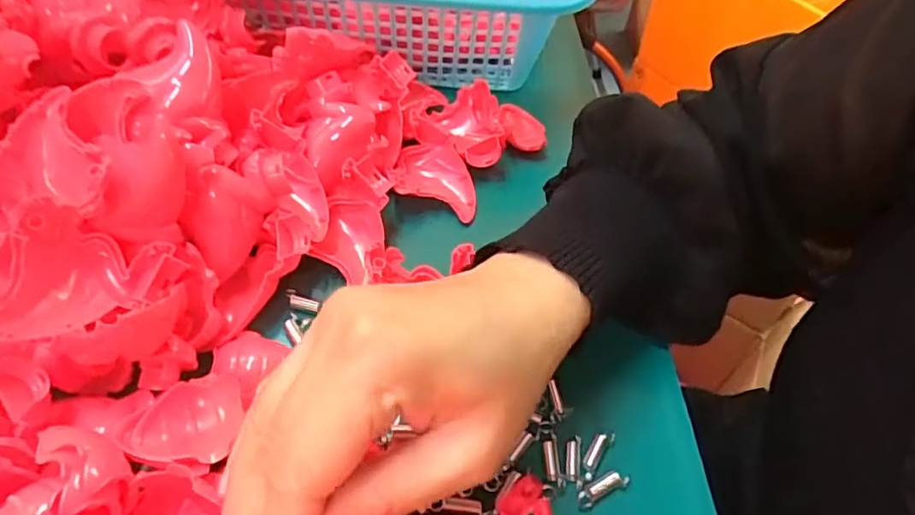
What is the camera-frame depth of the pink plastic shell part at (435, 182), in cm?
36.9
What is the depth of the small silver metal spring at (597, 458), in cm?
26.8
